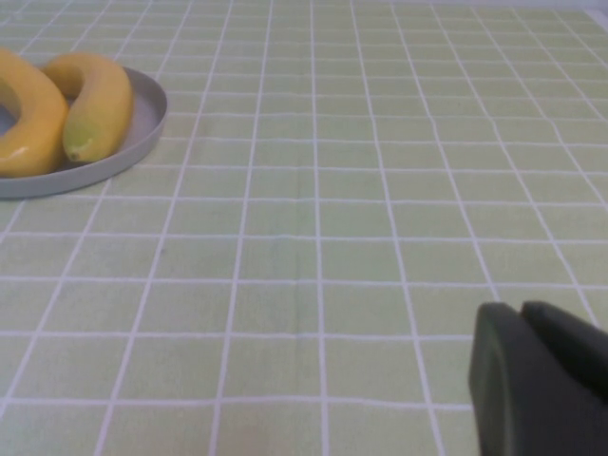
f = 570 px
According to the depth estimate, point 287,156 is 0.436 meters from the camera.
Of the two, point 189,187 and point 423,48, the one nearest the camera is point 189,187.
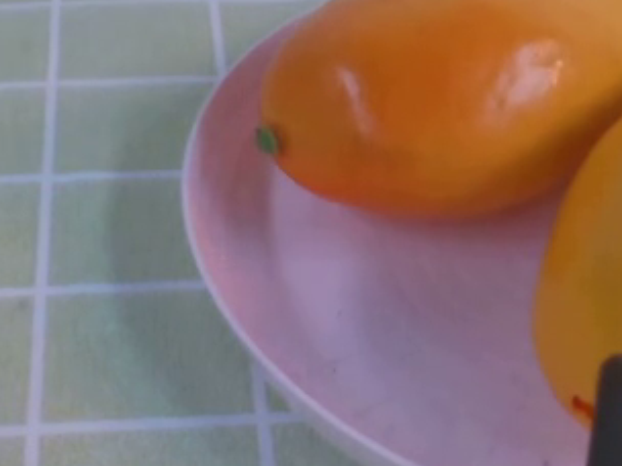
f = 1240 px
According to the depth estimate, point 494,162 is 0.283 meters from the camera.
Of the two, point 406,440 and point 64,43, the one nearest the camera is point 406,440.
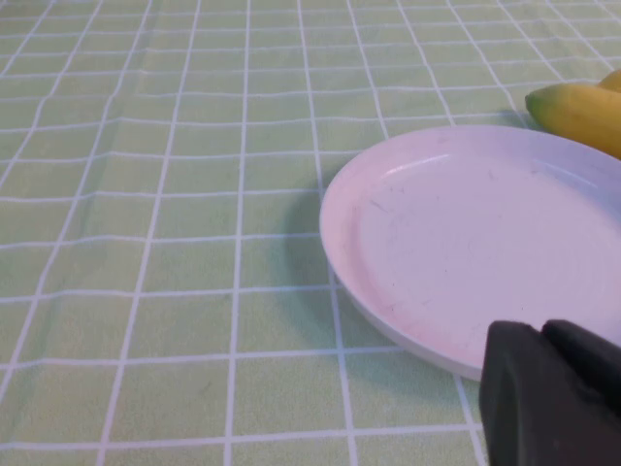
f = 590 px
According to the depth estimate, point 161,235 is 0.328 meters from the camera.
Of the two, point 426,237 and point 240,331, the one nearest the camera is point 240,331.
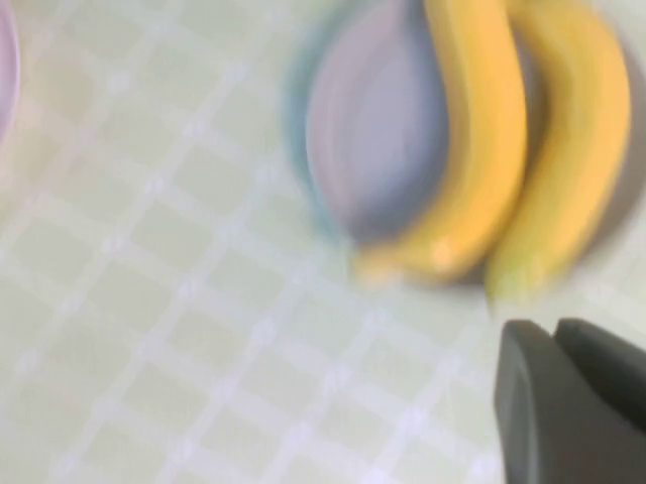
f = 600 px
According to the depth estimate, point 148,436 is 0.332 meters from the camera.
